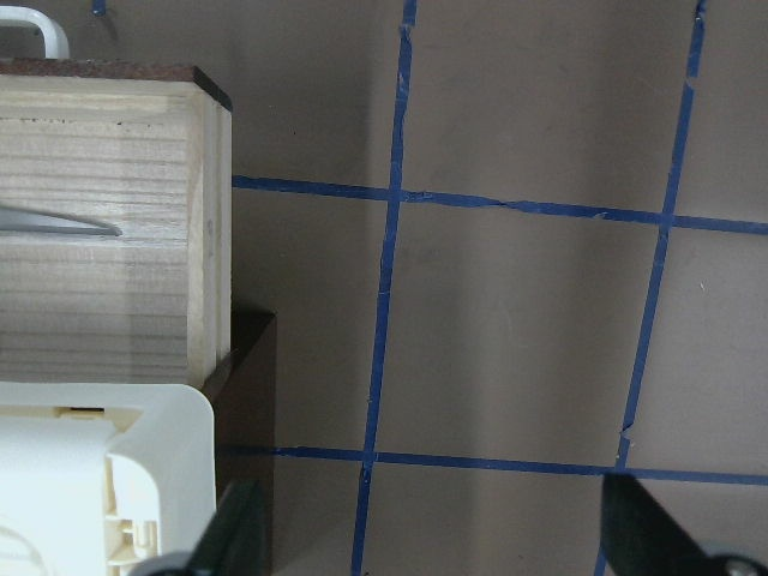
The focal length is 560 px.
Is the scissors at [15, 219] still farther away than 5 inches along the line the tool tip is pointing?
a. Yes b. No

a. Yes

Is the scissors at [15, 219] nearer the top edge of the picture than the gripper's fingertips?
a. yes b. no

a. yes

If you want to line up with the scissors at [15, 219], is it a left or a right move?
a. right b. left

b. left

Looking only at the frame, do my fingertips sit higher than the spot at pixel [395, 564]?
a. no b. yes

b. yes

